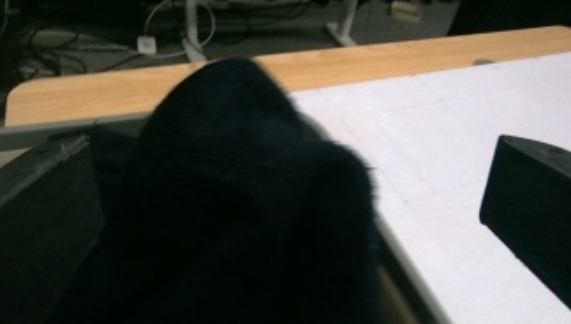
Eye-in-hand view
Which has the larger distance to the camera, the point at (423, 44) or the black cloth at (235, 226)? The point at (423, 44)
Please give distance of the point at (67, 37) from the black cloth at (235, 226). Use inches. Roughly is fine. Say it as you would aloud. Seventy-three inches
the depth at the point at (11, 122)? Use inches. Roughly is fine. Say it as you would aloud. Thirteen inches
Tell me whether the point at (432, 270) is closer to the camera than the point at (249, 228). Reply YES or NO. NO
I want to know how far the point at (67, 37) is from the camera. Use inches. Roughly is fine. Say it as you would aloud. Sixty-three inches
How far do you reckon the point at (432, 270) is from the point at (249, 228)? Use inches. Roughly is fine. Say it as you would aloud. Eight inches
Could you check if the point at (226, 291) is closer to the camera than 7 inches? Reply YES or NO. YES
